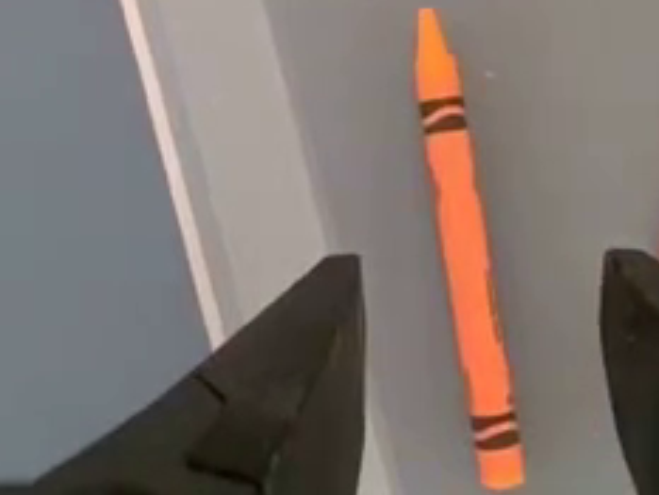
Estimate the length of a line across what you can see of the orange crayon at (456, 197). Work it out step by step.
True size: about 9.3 cm
Endpoints: (425, 9), (504, 486)
Size in pixels = sqrt((504 - 425)^2 + (486 - 9)^2) = 483 px
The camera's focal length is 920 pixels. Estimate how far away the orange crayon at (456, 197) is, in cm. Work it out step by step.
Distance = focal length * true size / size in pixels = 920 * 9.3 / 483 = 17.7 cm
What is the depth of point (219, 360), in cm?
7.7
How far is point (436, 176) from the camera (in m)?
0.18
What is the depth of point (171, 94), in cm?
12.3
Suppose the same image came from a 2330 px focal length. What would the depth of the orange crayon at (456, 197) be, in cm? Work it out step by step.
Distance = focal length * true size / size in pixels = 2330 * 9.3 / 483 = 44.9 cm
